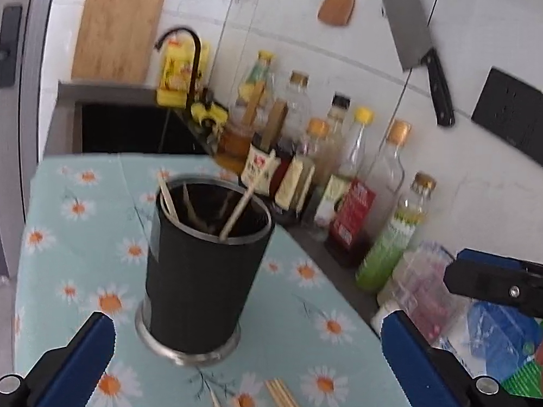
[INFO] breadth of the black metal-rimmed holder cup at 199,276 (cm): 10
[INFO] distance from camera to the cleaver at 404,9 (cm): 44
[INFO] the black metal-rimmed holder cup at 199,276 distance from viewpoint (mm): 267
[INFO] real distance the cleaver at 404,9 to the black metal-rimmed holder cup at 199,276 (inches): 21
